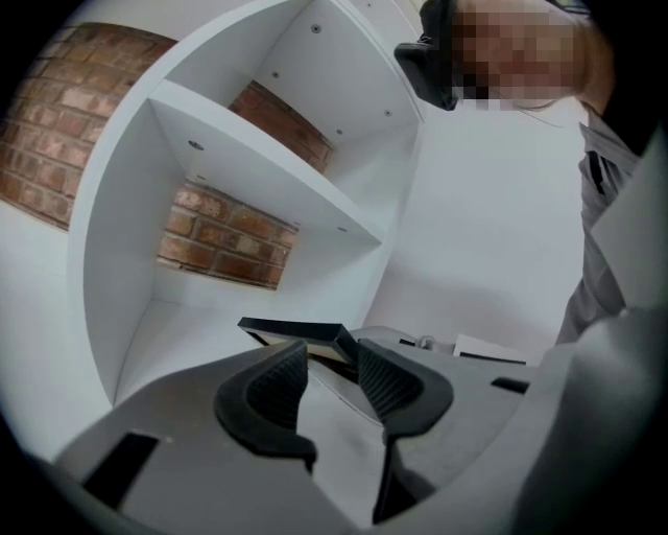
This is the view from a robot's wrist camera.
The surface at (230, 308) is how far from the camera?
A. 66.1 centimetres B. 44.0 centimetres C. 19.6 centimetres D. 29.4 centimetres

D

Which is further off, the surface at (260, 262) or the surface at (326, 295)?
A. the surface at (326, 295) B. the surface at (260, 262)

B

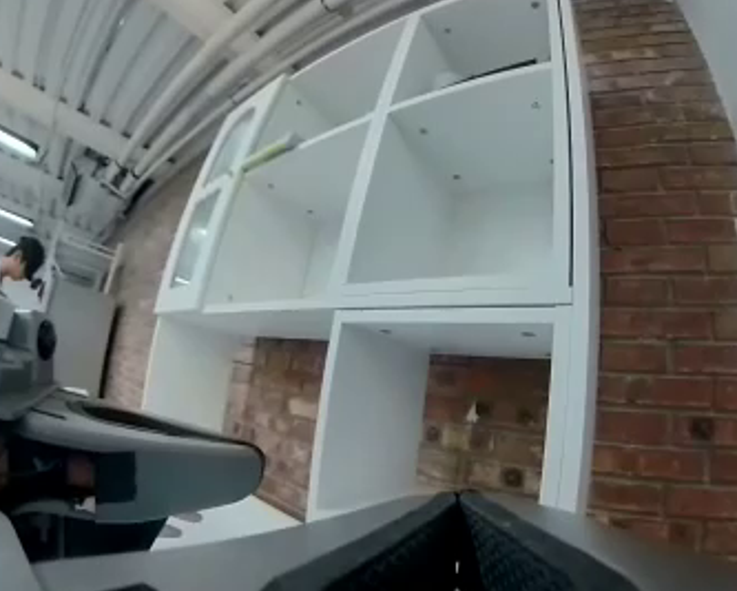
The surface at (605, 552) is how far from the camera?
A. 4.8 centimetres B. 3.0 centimetres

A

Which is further off, the surface at (611, 561) or the surface at (178, 459)?
A. the surface at (611, 561) B. the surface at (178, 459)

B

